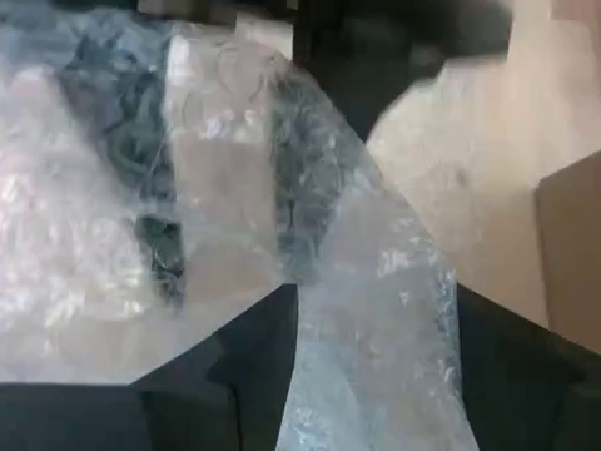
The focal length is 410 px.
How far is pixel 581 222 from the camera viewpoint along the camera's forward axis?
244mm

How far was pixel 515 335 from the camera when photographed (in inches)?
2.79

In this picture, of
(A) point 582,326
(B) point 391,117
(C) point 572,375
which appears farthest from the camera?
(B) point 391,117

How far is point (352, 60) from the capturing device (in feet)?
0.42

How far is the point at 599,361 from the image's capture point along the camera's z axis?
6.1cm

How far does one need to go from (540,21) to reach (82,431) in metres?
0.41

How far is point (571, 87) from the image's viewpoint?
315 mm

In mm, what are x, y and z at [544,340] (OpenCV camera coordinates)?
(43, 20, 68)

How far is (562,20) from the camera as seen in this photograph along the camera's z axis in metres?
0.33

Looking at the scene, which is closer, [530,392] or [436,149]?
[530,392]

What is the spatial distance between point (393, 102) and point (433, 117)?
177 mm

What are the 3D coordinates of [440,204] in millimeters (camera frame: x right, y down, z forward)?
(100, -15, 284)

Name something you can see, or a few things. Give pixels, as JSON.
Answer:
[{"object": "wrap", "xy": [363, 327]}, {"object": "sheet", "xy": [28, 226]}]

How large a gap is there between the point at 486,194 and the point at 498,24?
0.17 m

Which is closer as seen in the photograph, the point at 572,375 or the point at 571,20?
the point at 572,375

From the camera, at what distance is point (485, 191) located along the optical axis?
289 mm

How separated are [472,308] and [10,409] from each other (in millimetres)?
78

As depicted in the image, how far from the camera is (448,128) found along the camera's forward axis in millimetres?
299
